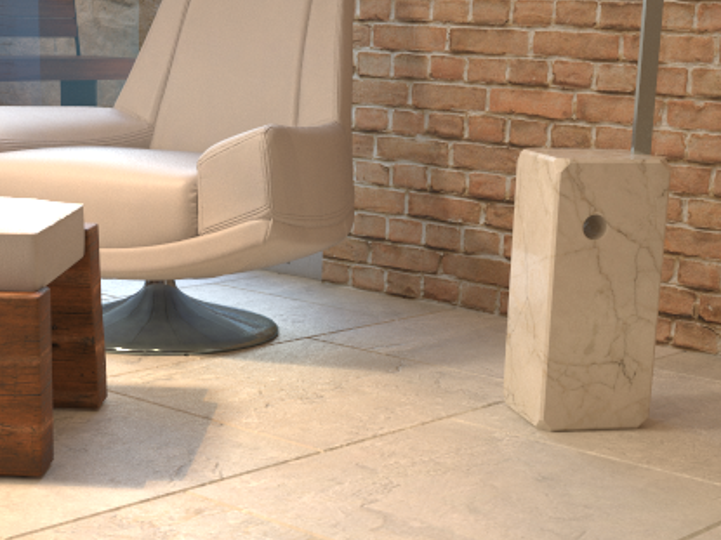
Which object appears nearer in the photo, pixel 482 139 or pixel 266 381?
pixel 266 381

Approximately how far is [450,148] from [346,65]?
42 centimetres

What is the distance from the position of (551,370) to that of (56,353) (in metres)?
0.95

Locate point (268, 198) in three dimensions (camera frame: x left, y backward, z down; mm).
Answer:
(191, -3159, -143)

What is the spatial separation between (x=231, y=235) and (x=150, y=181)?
0.73 feet

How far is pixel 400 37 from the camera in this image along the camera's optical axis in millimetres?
4169

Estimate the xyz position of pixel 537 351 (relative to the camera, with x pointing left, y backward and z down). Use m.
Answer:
(-0.34, -2.90, 0.16)

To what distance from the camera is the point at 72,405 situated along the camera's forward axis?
2937 mm

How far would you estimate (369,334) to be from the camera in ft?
12.3

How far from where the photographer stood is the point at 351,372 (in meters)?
3.34

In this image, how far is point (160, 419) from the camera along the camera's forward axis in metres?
2.90

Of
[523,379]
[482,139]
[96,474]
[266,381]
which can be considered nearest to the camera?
[96,474]

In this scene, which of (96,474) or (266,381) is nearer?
(96,474)

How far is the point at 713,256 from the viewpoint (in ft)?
11.8

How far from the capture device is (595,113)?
3789mm

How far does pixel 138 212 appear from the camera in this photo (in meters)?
3.27

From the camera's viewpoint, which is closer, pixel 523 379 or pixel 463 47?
pixel 523 379

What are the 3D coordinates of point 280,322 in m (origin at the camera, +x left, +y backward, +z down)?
(0.20, -3.87, 0.14)

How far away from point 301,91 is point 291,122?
8 cm

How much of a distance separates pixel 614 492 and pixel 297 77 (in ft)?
5.49

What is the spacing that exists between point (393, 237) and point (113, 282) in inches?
32.3

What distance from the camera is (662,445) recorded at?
283 centimetres

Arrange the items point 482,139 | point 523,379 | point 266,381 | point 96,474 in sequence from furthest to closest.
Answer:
point 482,139 > point 266,381 > point 523,379 > point 96,474
